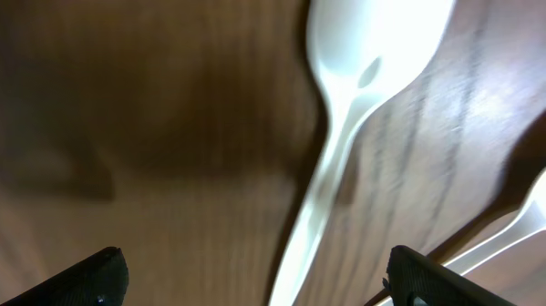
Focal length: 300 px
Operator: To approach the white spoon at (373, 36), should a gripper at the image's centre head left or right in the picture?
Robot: Right.
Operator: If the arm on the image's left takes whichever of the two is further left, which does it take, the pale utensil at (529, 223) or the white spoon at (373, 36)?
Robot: The white spoon.
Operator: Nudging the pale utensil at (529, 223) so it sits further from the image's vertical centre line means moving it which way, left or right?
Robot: Right.
